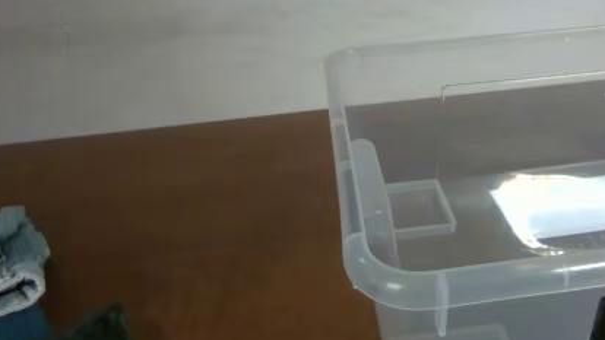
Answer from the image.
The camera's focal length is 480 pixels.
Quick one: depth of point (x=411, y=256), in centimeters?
Maybe 36.3 centimeters.
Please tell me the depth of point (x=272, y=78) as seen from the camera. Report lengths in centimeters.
Approximately 61.4 centimeters.
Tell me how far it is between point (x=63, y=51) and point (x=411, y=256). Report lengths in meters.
It's about 0.485 meters.
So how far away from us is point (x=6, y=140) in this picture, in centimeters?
66.2 centimeters or so.
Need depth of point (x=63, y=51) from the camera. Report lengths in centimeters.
I'd estimate 60.1 centimeters.
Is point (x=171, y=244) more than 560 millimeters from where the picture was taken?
Nope.
